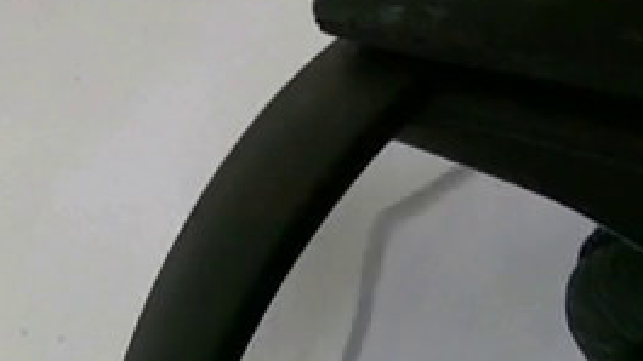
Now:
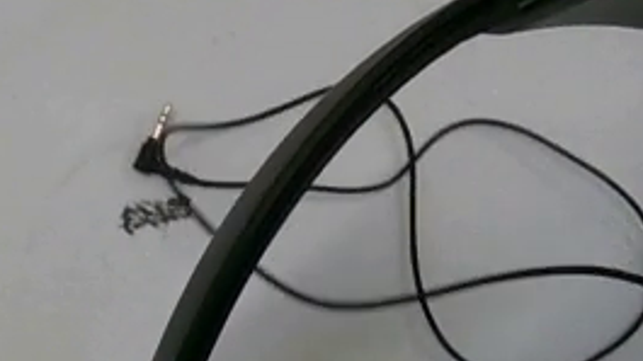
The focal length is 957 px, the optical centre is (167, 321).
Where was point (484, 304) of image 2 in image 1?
hidden
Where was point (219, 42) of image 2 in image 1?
out of view
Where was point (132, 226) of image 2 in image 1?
out of view
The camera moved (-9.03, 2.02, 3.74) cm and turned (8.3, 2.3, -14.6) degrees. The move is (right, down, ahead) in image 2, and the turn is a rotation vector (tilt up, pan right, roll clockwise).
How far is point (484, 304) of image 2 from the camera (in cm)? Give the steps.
Match in image 1: hidden, so can't triangulate
Depth by eye ~ 37.5 cm
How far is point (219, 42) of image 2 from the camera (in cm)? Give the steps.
Match in image 1: out of view, so can't triangulate
Depth by eye ~ 38.8 cm
